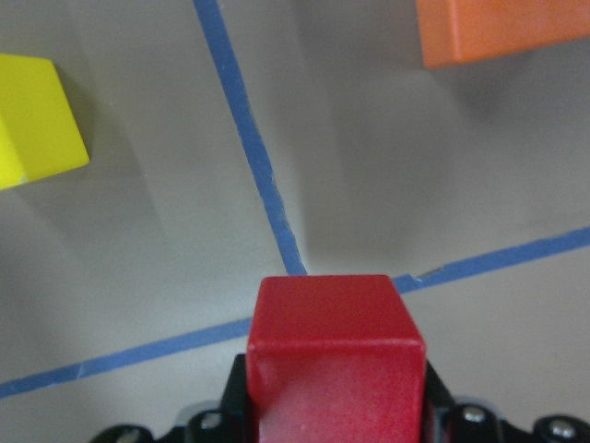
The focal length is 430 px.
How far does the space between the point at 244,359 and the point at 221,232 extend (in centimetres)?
7.9

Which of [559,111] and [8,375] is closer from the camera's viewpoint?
[559,111]

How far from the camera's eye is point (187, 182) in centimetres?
20.8

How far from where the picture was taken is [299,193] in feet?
0.676

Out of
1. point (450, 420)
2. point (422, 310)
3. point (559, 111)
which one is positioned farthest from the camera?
point (422, 310)

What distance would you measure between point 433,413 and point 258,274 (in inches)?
4.69

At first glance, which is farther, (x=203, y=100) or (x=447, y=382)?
(x=447, y=382)

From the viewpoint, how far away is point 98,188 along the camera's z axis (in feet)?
0.696

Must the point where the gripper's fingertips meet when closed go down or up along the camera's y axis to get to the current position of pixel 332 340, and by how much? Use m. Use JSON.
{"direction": "up", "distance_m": 0.024}

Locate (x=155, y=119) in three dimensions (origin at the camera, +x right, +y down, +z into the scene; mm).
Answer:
(-66, -48, 200)

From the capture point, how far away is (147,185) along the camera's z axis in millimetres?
210

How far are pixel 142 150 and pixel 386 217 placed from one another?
12.1 cm

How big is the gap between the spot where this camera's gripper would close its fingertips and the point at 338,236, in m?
0.072

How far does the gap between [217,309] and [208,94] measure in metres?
0.109

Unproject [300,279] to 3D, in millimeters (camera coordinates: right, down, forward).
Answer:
(1, 22, 160)

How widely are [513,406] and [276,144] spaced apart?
19.0cm

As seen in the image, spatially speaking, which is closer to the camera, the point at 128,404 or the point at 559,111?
the point at 559,111

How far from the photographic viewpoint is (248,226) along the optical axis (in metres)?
0.213

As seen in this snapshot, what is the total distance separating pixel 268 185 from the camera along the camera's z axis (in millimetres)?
206

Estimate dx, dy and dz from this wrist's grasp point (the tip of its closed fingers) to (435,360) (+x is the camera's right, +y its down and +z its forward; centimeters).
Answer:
(6.2, 1.6, 6.7)

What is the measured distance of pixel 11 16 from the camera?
18.9 centimetres

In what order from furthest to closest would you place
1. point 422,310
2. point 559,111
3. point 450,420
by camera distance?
point 422,310 → point 559,111 → point 450,420

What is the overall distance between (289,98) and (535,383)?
0.196 metres

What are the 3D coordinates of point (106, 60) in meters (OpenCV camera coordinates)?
(-0.086, -0.073, 0.193)

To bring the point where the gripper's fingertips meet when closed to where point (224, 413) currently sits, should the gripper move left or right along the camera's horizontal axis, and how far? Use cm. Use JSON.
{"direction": "left", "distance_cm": 3.1}

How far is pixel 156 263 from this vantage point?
0.222m

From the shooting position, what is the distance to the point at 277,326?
128 mm
